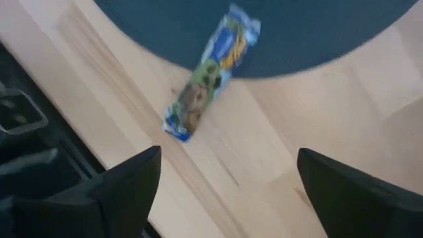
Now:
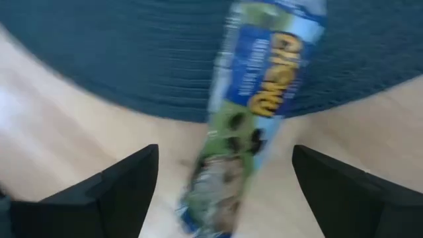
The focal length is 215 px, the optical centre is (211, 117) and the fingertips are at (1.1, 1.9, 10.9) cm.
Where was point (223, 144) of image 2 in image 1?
[201, 78]
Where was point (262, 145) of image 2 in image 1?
[218, 86]
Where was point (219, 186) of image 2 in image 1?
[193, 101]
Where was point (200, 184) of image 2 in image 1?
[184, 98]
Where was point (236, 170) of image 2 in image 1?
[204, 95]
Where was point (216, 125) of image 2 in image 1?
[200, 69]
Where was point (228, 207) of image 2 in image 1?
[195, 114]
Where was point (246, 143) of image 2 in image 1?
[212, 81]
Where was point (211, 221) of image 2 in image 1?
[182, 120]
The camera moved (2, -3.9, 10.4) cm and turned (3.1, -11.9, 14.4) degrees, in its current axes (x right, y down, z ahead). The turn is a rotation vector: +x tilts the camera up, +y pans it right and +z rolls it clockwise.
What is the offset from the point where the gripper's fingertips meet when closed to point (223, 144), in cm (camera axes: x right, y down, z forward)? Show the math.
Match in image 1: (201, 78)
Lens distortion: small
With the camera's turn undone = (201, 78) rotated by (-3.1, 11.9, -14.4) degrees = (237, 88)
Shift in y = 88 - 144 = -56 px
Pixels from centre = 88 - 117 = -29 px
Depth = (focal length · move down - pixels from centre · move ahead) / shift = (215 · (-3.9) - (-29) · 10.4) / (-56) = (-838.5 - (-301.6)) / (-56) = -536.9 / (-56) = 9.6 cm
Right of the camera = (x - centre x) · depth / focal length = (223 - 211) · 9.6 / 215 = 0.5 cm
Down from the camera = (y - centre y) · depth / focal length = (144 - 117) · 9.6 / 215 = 1.2 cm
Offset = (right, down, depth) - fingertips = (0.5, 1.2, 9.6) - (1.1, 1.9, 10.9) = (-0.6, -0.7, -1.3) cm
Is that point where the fingertips would close? maybe
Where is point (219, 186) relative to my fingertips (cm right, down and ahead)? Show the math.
Match in image 1: (193, 101)
Lens distortion: small
With the camera's turn undone = (193, 101) rotated by (-3.1, 11.9, -14.4) degrees = (235, 112)
Shift in y = 112 - 186 = -74 px
Pixels from centre = 112 - 117 = -5 px
Depth = (focal length · move down - pixels from centre · move ahead) / shift = (215 · (-3.9) - (-5) · 10.4) / (-74) = (-838.5 - (-52)) / (-74) = -786.5 / (-74) = 10.6 cm
Right of the camera = (x - centre x) · depth / focal length = (219 - 211) · 10.6 / 215 = 0.4 cm
Down from the camera = (y - centre y) · depth / focal length = (186 - 117) · 10.6 / 215 = 3.4 cm
Offset = (right, down, depth) - fingertips = (0.4, 3.4, 10.6) - (1.1, 1.9, 10.9) = (-0.7, 1.5, -0.3) cm
Is that point where the fingertips would close? maybe
